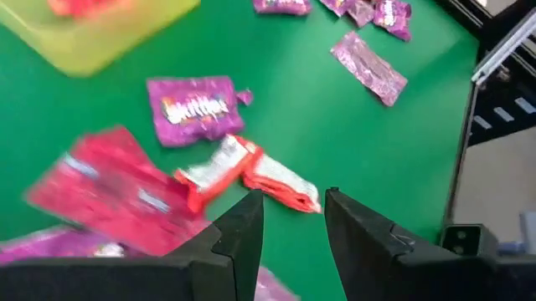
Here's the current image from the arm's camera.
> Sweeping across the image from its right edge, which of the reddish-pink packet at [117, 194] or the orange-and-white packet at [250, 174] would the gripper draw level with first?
the orange-and-white packet
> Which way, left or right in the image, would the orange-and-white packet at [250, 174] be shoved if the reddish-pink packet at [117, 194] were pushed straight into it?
right
